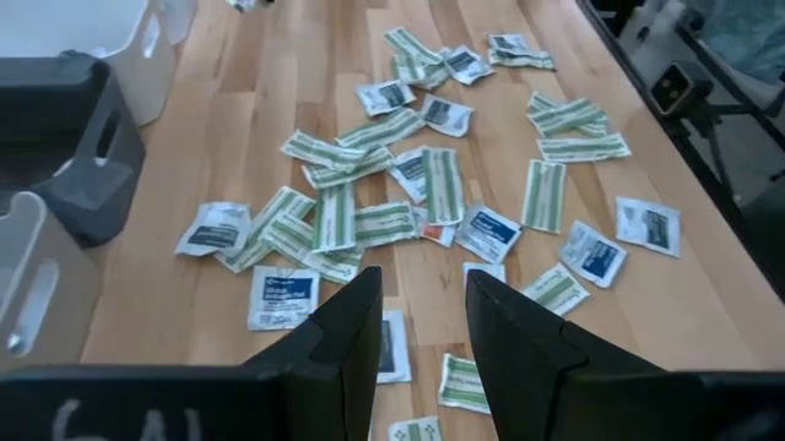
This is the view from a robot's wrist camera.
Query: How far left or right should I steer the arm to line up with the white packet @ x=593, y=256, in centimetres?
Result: Right: 15.7 cm.
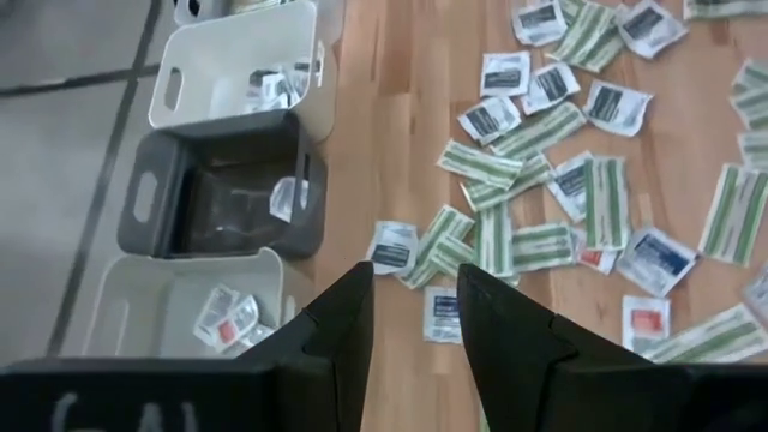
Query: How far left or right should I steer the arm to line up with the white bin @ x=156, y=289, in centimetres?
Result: Left: 26.2 cm.
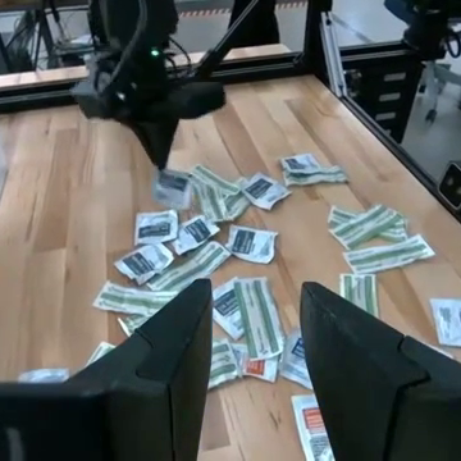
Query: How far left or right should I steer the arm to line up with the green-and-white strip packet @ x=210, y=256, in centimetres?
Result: Left: 2.7 cm.
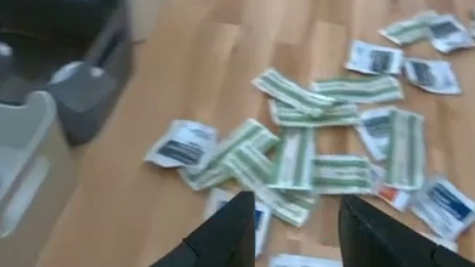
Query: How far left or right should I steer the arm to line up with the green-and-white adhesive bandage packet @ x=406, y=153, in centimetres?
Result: Right: 11.5 cm.
